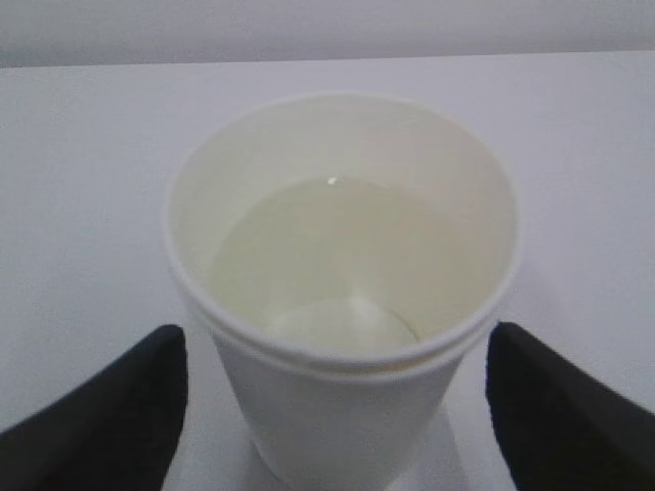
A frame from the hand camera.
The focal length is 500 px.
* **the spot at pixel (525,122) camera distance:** 278 mm
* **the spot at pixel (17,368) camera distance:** 158 mm
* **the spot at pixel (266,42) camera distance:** 350 mm
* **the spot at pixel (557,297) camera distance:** 184 mm
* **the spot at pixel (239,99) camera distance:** 294 mm
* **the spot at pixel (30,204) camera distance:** 219 mm
